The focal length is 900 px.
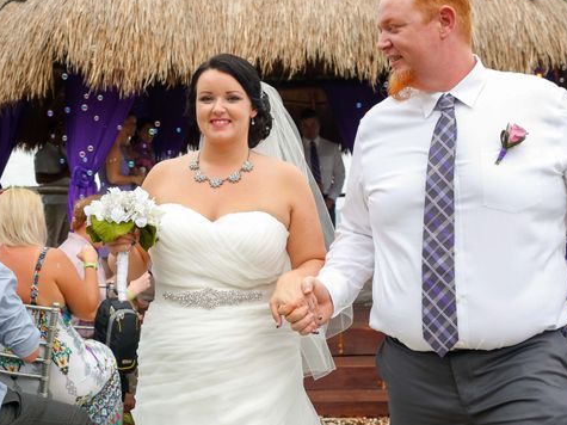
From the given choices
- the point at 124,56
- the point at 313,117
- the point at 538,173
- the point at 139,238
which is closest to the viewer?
the point at 538,173

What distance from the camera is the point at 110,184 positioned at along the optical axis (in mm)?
9457

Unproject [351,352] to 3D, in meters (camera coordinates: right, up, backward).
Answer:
(0.51, -1.04, -6.68)

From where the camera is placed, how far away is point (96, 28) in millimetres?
8505

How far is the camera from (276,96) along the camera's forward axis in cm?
436

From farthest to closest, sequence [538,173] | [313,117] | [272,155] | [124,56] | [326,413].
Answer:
[313,117]
[124,56]
[326,413]
[272,155]
[538,173]

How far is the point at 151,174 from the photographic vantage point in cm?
370

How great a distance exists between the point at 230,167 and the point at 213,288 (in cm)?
50

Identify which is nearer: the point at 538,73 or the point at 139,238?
the point at 139,238

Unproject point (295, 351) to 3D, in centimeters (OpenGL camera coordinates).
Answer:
(5, -53, -345)

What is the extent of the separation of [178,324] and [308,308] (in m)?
0.74

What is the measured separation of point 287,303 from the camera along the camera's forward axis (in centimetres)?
278

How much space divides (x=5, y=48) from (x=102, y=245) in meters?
6.10

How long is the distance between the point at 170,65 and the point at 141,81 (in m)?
0.34

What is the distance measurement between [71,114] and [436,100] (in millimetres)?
7597

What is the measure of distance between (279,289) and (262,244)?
0.45 m

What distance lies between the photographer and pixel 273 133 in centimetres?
420

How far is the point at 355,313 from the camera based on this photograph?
7558 millimetres

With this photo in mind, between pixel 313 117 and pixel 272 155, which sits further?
pixel 313 117

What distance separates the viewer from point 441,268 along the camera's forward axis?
255 centimetres

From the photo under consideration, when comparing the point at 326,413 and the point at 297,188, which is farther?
the point at 326,413

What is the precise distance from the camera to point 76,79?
9.69m

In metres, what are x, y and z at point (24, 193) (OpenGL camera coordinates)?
(-1.36, 0.10, -4.72)
